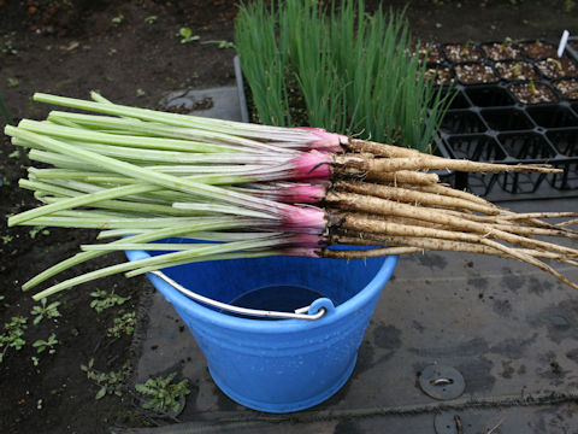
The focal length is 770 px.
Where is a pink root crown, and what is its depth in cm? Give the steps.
Location: (325, 140)
Endpoints: (298, 127), (346, 142)
Span in pixels = sqrt((346 - 298)**2 + (142 - 127)**2) = 50 px
Physical span ~ 5.7 cm
Distance from the camera = focal length * physical span / span in pixels = 770 * 5.7 / 50 = 87.8 cm
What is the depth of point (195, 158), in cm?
83.7
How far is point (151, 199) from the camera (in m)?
0.85
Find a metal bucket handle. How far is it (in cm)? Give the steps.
Location: (257, 312)
Endpoints: (151, 271), (334, 308)
Span in pixels = sqrt((334 - 151)**2 + (308 - 271)**2) = 187 px
Physical span ~ 18.7 cm
Distance from the camera = focal length * physical span / span in pixels = 770 * 18.7 / 187 = 77.0 cm
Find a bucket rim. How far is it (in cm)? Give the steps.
Location: (265, 323)
Endpoints: (166, 299), (383, 287)
Span in pixels = sqrt((383 - 166)**2 + (299 - 287)**2) = 217 px
Physical span ~ 22.5 cm
Distance from the camera = focal length * physical span / span in pixels = 770 * 22.5 / 217 = 79.8 cm
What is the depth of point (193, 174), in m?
0.84
